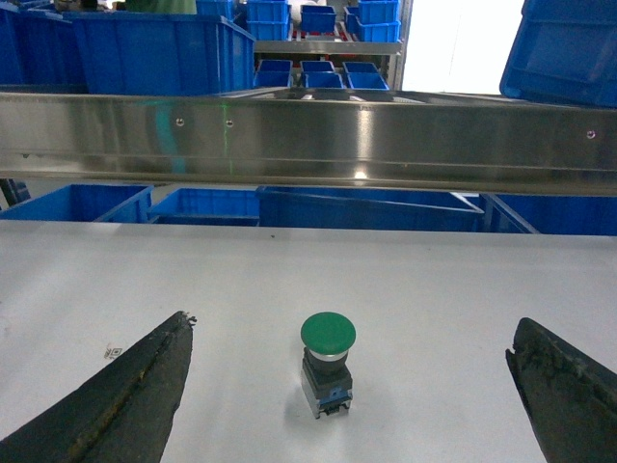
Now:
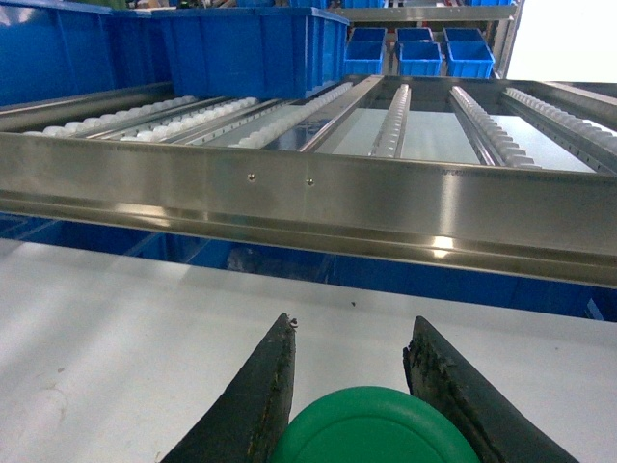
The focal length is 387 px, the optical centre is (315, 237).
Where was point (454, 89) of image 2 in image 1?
[351, 97]
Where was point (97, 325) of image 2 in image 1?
[32, 270]
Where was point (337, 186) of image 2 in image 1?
[252, 125]
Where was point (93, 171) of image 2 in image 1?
[25, 124]
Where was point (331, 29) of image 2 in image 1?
[239, 43]
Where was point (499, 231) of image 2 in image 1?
[377, 153]
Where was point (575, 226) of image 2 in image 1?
[427, 144]
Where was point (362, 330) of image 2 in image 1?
[281, 252]
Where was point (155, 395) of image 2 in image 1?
[99, 309]
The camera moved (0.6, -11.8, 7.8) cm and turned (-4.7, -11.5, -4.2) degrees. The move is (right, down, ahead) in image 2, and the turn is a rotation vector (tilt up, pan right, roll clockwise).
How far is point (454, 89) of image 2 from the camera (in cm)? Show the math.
Same point in image 1: (351, 97)
Lens distortion: small
Corrected for the turn = (351, 97) rotated by (4.7, 11.5, 4.2) degrees = (447, 59)
Parallax in y = 59 − 89 = -30 px
Pixels from centre = 59 − 237 = -178 px
Depth = (focal length × move down − pixels from centre × move ahead) ÷ parallax = (387 × (-11.8) − (-178) × 7.8) ÷ (-30) = (-4566.6 − (-1388.4)) ÷ (-30) = -3178.2 ÷ (-30) = 105.9 cm
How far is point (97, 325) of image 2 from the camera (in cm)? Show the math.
Same point in image 1: (32, 270)
Lens distortion: small
Corrected for the turn = (32, 270) rotated by (4.7, 11.5, 4.2) degrees = (137, 220)
Parallax in y = 220 − 325 = -105 px
Pixels from centre = 220 − 237 = -17 px
Depth = (focal length × move down − pixels from centre × move ahead) ÷ parallax = (387 × (-11.8) − (-17) × 7.8) ÷ (-105) = (-4566.6 − (-132.6)) ÷ (-105) = -4434 ÷ (-105) = 42.2 cm
